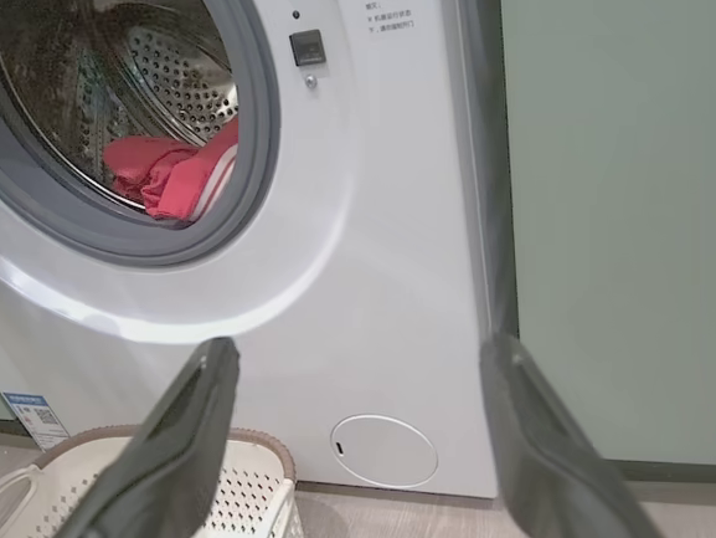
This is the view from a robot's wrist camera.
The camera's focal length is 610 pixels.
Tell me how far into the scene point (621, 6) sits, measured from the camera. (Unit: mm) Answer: 383mm.
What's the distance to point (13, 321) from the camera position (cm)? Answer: 68.6cm.
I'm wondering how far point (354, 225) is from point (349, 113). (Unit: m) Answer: 0.087m.
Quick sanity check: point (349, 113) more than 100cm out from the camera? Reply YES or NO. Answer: NO.
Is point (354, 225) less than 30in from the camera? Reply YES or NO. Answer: YES.
